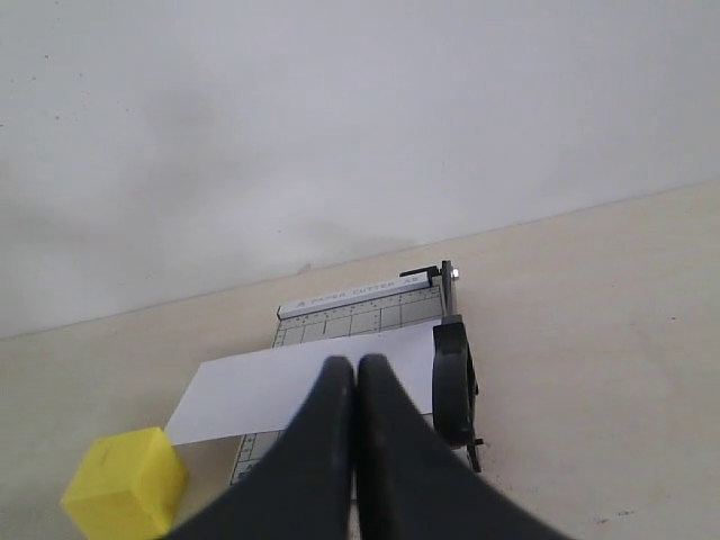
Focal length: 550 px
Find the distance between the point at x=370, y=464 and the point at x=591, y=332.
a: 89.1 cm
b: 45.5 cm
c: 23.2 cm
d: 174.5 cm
b
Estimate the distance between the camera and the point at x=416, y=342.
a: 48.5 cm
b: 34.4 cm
a
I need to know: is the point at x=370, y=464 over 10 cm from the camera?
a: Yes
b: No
b
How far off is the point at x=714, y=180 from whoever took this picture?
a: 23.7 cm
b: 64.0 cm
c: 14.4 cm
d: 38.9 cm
b
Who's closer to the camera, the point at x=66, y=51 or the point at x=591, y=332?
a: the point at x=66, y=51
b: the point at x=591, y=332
b
